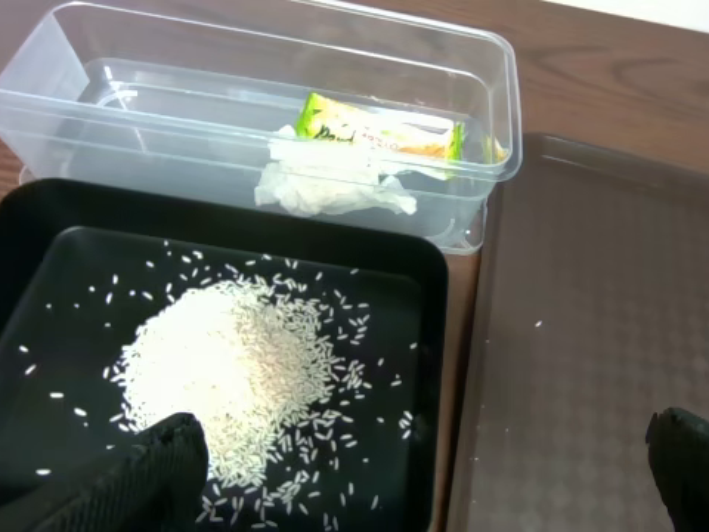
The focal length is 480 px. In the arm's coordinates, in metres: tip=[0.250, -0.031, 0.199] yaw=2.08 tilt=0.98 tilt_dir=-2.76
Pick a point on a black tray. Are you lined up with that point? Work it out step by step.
Black tray: at (74, 234)
Spot straight below the gripper: (352, 500)
Error right in the image ≈ -0.198 m
Error up in the image ≈ 0.158 m
Image right, in the arm's axes = (cos(yaw), sin(yaw)) = (cos(2.08), sin(2.08)) = (-0.487, 0.873)
Image up, in the arm's axes = (-sin(yaw), cos(yaw)) = (-0.873, -0.487)
Move = error right * image right + error up * image up = -0.198 * (-0.487, 0.873) + 0.158 * (-0.873, -0.487) = (-0.042, -0.250) m
Target = tip + move = (0.250, -0.031) + (-0.042, -0.250) = (0.208, -0.281) m
Distance to move = sqrt((-0.042)^2 + (-0.250)^2) = 0.254 m
Lined up (within 0.02 m)? 0.254 >= 0.02, so no
